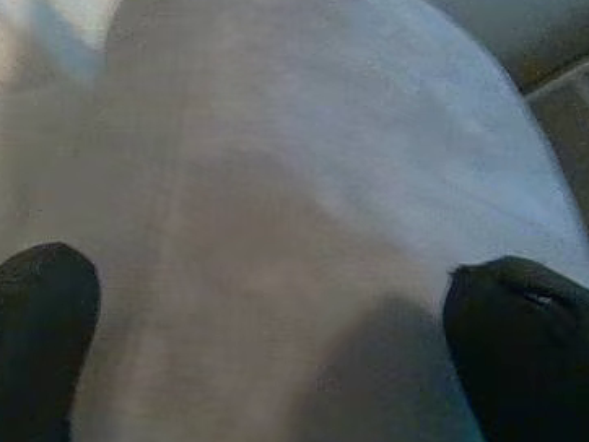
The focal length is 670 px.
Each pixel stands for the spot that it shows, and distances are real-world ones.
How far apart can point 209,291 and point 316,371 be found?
0.067ft

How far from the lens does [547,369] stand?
0.266 feet

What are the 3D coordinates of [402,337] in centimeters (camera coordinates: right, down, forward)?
(1.7, 1.9, 10.8)

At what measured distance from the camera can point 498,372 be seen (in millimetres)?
89

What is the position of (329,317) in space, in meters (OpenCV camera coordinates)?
(0.005, 0.015, 0.106)

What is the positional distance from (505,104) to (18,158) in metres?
0.189

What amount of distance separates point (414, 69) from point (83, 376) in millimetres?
138

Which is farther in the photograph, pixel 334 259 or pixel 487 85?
pixel 487 85

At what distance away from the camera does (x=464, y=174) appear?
169 mm

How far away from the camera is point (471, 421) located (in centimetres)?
10.2

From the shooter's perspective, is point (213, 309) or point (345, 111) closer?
point (213, 309)

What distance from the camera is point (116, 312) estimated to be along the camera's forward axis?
0.100 meters

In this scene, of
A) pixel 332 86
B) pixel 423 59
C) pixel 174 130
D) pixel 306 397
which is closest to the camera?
pixel 306 397

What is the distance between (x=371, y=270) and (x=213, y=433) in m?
0.040

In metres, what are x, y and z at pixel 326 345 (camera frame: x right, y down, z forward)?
(0.005, 0.019, 0.103)

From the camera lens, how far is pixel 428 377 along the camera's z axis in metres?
0.105

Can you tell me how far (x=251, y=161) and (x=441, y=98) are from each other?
0.088 m

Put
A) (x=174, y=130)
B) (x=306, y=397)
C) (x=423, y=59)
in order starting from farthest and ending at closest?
1. (x=423, y=59)
2. (x=174, y=130)
3. (x=306, y=397)

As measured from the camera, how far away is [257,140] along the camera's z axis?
0.130 metres

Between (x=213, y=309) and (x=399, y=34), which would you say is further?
(x=399, y=34)

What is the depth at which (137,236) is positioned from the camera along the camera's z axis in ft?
0.366

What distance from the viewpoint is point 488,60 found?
0.792 ft

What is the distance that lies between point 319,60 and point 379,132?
0.026m
